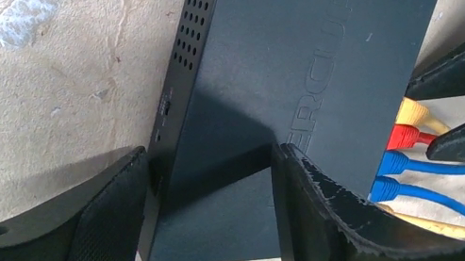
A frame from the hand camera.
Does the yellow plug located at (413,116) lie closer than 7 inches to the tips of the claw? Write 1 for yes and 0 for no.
1
